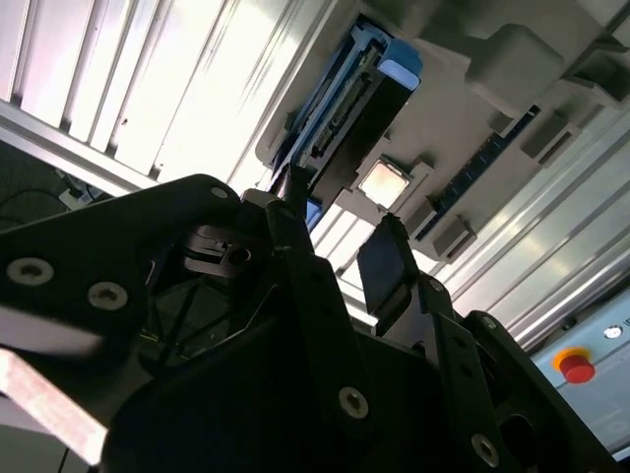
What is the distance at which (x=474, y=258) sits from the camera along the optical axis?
1.270ft

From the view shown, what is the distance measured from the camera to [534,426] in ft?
0.297

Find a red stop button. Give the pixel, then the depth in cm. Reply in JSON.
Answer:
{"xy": [576, 368], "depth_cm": 39.0}

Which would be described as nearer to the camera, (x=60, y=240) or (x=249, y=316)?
(x=60, y=240)

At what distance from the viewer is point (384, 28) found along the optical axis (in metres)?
0.248

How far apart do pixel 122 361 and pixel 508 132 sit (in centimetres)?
30.4

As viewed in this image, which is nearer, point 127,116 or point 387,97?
point 387,97

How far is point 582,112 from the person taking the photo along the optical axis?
30.8cm

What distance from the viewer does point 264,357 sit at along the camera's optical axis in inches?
2.91

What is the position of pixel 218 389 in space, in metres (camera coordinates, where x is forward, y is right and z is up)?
(0.064, -0.016, -0.026)

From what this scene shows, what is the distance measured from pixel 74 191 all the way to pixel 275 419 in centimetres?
144.2

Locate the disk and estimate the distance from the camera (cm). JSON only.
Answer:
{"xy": [359, 109], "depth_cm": 16.2}

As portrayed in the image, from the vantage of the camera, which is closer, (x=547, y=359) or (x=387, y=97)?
(x=387, y=97)

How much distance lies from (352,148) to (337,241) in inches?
8.52

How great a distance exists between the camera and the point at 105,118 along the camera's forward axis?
32.5 cm

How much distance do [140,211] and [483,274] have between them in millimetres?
379

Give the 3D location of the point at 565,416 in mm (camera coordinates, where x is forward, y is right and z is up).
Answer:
(90, 59, -42)

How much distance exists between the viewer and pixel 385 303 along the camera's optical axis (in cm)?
12.6

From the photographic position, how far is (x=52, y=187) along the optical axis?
128.2 centimetres
